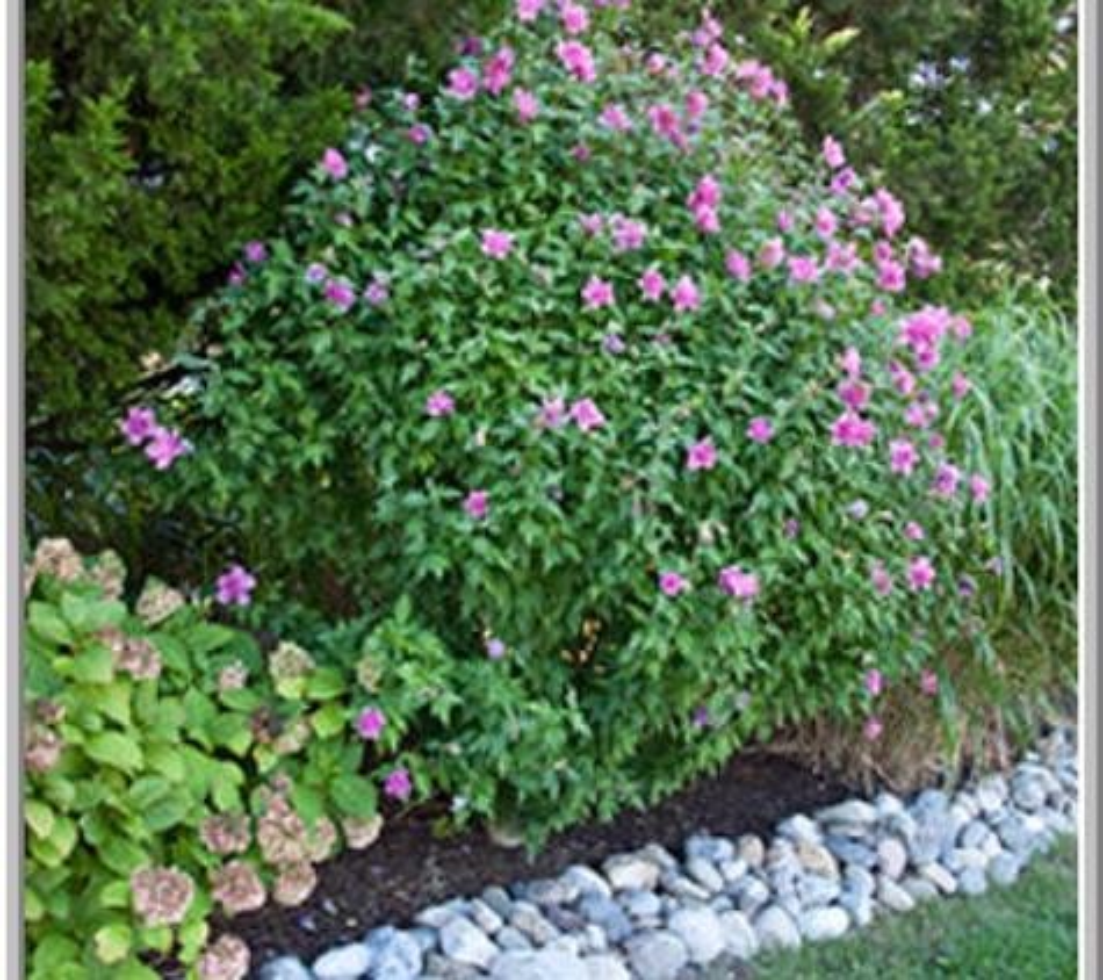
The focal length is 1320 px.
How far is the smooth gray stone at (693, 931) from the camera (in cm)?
267.4
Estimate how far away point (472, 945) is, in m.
2.48
